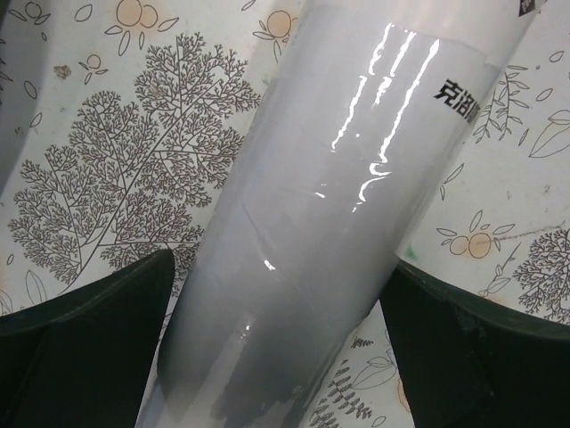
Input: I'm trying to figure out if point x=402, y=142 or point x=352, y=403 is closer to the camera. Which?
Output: Point x=402, y=142.
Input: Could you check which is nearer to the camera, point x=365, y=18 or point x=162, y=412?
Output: Point x=365, y=18.
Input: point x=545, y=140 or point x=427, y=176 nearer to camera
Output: Point x=427, y=176.
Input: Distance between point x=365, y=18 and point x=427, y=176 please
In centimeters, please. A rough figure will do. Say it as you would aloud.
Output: Four centimetres.
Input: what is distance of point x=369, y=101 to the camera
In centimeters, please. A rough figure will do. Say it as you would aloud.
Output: Nine centimetres.
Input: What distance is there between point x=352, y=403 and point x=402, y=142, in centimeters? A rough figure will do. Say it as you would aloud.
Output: Fifteen centimetres.
